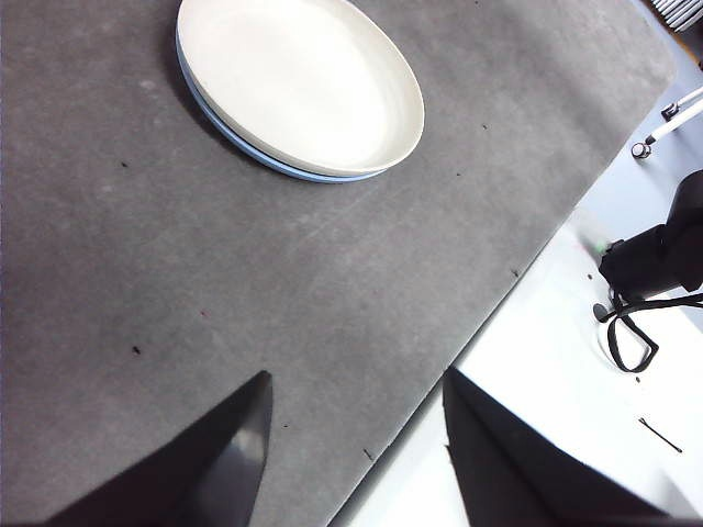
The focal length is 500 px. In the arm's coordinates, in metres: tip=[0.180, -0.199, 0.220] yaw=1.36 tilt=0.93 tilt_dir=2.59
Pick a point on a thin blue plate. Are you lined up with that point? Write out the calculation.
Thin blue plate: at (225, 131)
Where the gripper would land, going straight down: (221, 470)
Error right in the picture ≈ -0.029 m
Error up in the picture ≈ 0.214 m
Picture right, in the arm's axes = (cos(yaw), sin(yaw)) = (cos(1.36), sin(1.36)) = (0.209, 0.978)
Picture up, in the arm's axes = (-sin(yaw), cos(yaw)) = (-0.978, 0.209)
Move = error right · picture right + error up · picture up = -0.029 · (0.209, 0.978) + 0.214 · (-0.978, 0.209) = (-0.215, 0.016) m
New position = tip + move = (0.180, -0.199) + (-0.215, 0.016) = (-0.035, -0.183) m
Distance to move = √((-0.215)² + 0.016²) = 0.216 m
Lined up (within 0.02 m)? 0.216 ≥ 0.02, so no
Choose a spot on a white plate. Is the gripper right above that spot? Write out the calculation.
White plate: at (301, 76)
Where the gripper would land, going straight down: (221, 470)
Error right in the picture ≈ 0.025 m
Error up in the picture ≈ 0.305 m
Picture right, in the arm's axes = (cos(yaw), sin(yaw)) = (cos(1.36), sin(1.36)) = (0.209, 0.978)
Picture up, in the arm's axes = (-sin(yaw), cos(yaw)) = (-0.978, 0.209)
Move = error right · picture right + error up · picture up = 0.025 · (0.209, 0.978) + 0.305 · (-0.978, 0.209) = (-0.293, 0.088) m
New position = tip + move = (0.180, -0.199) + (-0.293, 0.088) = (-0.113, -0.111) m
Distance to move = √((-0.293)² + 0.088²) = 0.306 m
Lined up (within 0.02 m)? 0.306 ≥ 0.02, so no
